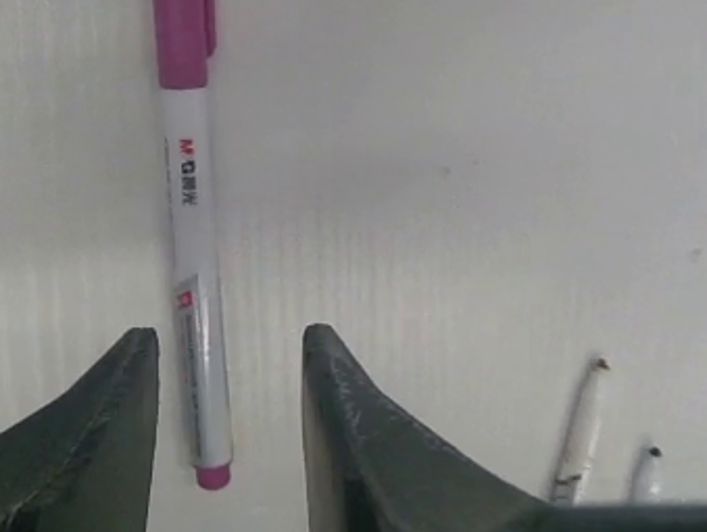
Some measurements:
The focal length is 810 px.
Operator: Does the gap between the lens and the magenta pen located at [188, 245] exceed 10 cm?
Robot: yep
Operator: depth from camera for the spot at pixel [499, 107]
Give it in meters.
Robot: 0.206 m
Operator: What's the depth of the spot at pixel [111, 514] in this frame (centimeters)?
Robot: 9.1 cm
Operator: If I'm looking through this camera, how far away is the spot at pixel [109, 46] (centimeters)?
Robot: 17.0 cm
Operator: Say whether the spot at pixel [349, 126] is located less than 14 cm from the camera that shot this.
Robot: nope
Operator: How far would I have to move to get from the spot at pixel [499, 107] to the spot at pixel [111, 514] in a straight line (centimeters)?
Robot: 14.8 cm
